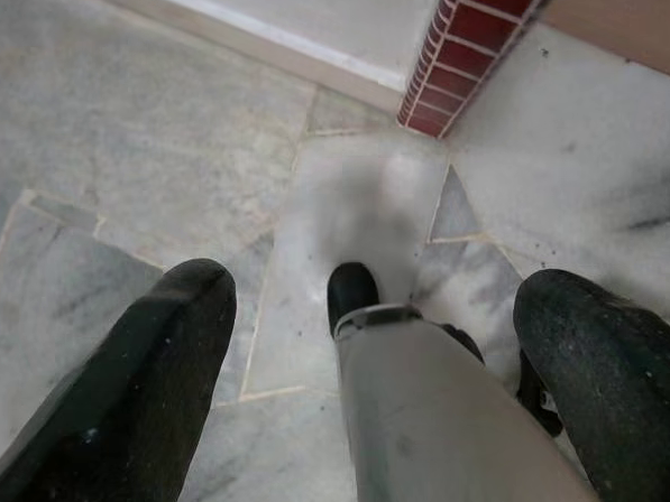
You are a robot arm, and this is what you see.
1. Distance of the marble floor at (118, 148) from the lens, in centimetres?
66.4
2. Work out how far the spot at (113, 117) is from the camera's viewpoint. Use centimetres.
66.6
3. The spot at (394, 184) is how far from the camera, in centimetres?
64.5
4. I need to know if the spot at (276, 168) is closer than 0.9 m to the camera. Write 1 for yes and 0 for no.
1
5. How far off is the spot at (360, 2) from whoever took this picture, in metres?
0.423
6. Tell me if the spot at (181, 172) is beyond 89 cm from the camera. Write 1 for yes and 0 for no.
0
